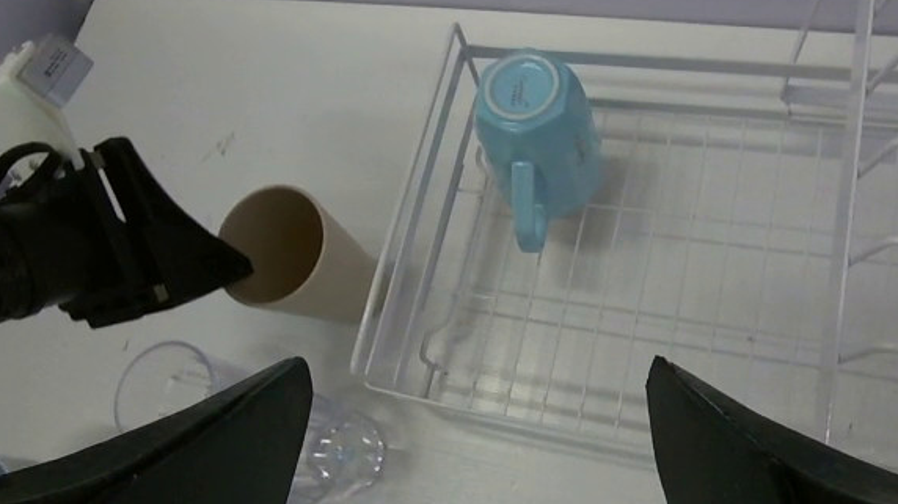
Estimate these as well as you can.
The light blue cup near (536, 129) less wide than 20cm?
yep
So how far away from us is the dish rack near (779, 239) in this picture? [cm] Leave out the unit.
47.5
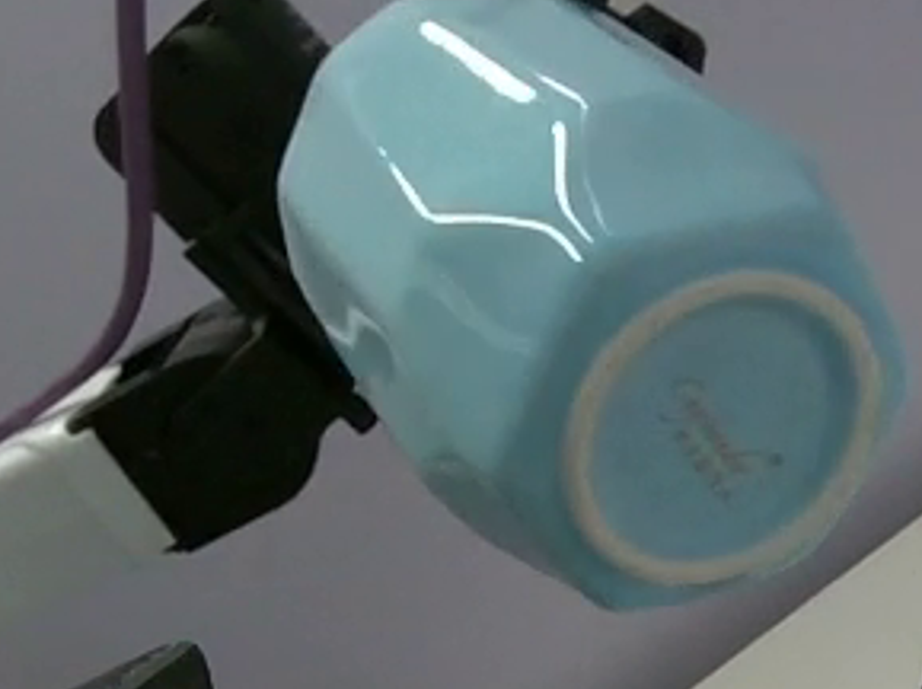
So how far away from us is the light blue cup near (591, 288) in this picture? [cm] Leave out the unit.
15.3
